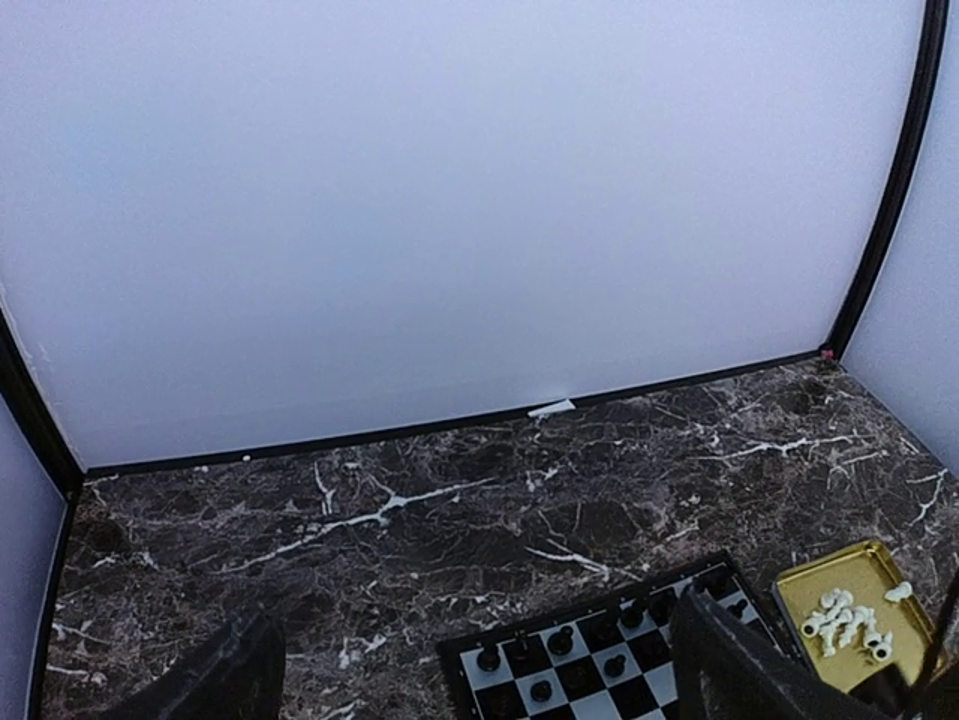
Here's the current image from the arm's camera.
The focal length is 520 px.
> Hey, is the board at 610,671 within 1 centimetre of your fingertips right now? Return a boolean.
false
